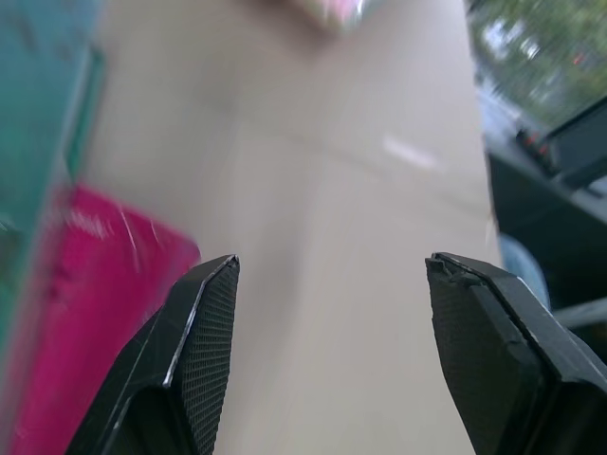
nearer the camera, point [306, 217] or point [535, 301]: point [535, 301]
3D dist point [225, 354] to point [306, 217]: 125 millimeters
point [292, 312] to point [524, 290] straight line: 111 millimeters
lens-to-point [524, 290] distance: 69 millimeters
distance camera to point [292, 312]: 167 millimeters
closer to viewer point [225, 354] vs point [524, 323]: point [524, 323]
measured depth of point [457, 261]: 83 millimeters
